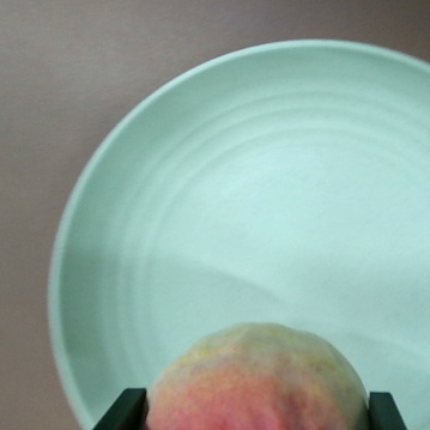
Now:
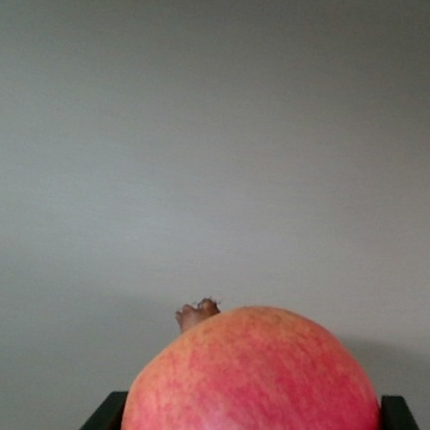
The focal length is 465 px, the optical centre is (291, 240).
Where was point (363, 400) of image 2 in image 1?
moved
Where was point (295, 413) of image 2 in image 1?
moved
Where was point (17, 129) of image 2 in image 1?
out of view
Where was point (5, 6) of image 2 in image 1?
out of view
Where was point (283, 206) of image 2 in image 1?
out of view
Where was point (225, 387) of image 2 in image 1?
moved
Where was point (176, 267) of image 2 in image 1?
out of view
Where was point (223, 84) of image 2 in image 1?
out of view
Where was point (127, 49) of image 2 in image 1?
out of view
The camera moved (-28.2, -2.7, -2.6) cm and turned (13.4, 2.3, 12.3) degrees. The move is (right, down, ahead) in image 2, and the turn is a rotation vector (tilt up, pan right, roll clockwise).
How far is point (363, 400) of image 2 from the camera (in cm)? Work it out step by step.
Same point in image 1: it moved, so can't triangulate
Estimated depth ≈ 13.2 cm
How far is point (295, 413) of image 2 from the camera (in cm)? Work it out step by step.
Same point in image 1: it moved, so can't triangulate
Estimated depth ≈ 11.7 cm
